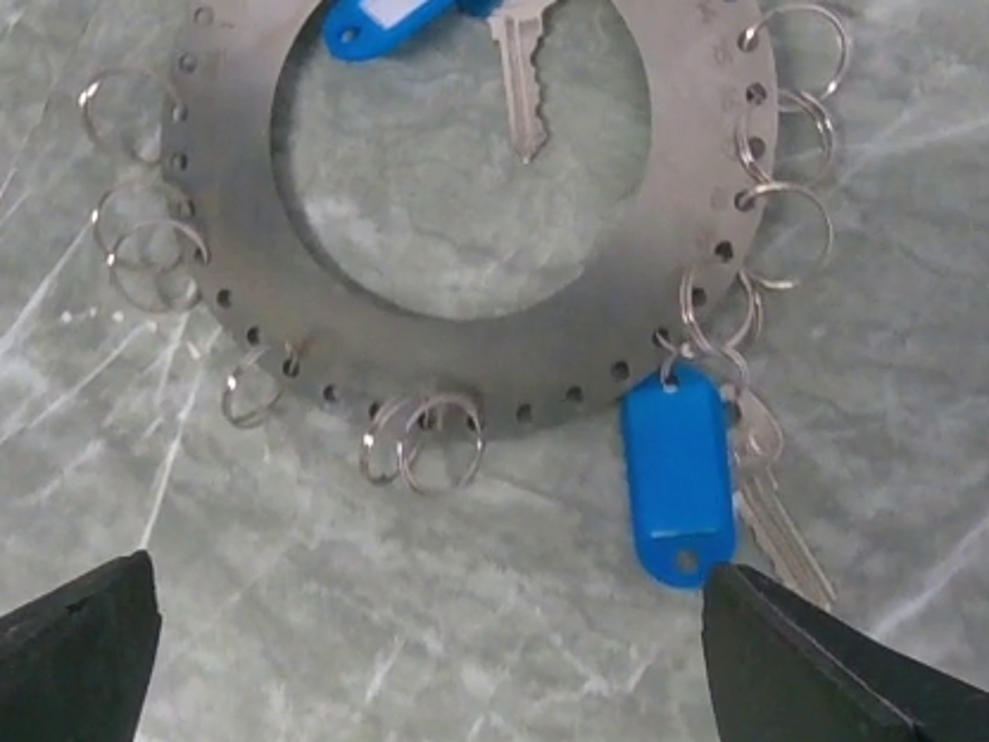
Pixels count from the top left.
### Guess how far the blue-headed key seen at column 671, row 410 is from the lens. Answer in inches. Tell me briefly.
Measured from the camera, the blue-headed key seen at column 671, row 410 is 8.9 in away.

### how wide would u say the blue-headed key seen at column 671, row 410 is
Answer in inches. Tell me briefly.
The true width of the blue-headed key seen at column 671, row 410 is 0.9 in.

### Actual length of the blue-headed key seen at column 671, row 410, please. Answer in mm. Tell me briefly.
The length of the blue-headed key seen at column 671, row 410 is about 47 mm.

